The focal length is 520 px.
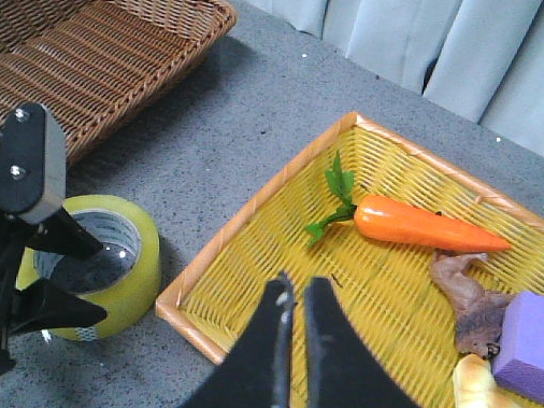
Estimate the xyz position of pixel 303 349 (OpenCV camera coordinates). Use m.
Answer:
(0.006, 0.026, 0.098)

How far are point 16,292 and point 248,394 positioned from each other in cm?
30.7

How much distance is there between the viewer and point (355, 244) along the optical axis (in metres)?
0.506

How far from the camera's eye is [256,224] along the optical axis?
0.453m

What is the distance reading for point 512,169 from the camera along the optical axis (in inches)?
23.70

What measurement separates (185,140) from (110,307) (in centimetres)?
22.5

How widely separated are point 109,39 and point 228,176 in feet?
0.819

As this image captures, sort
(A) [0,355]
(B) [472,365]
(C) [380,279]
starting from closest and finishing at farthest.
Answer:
(A) [0,355] < (B) [472,365] < (C) [380,279]

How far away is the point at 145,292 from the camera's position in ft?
1.421

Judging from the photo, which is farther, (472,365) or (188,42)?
(188,42)

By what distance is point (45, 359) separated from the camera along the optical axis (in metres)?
0.424

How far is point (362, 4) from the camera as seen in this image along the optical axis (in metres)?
0.621

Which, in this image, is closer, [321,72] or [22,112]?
[22,112]

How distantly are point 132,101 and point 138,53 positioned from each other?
0.500 ft

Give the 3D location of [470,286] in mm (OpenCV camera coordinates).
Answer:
(171, 71, 454)

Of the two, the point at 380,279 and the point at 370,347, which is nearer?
the point at 370,347

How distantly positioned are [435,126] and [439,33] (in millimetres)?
111

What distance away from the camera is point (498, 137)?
634mm

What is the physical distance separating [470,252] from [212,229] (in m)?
0.241

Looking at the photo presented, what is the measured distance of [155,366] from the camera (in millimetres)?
429

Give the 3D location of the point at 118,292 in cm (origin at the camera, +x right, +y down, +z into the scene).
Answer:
(-11.7, 6.7, 41.3)

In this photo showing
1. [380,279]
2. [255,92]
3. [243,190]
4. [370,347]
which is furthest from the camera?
[255,92]

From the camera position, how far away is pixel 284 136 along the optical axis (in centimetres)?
59.8
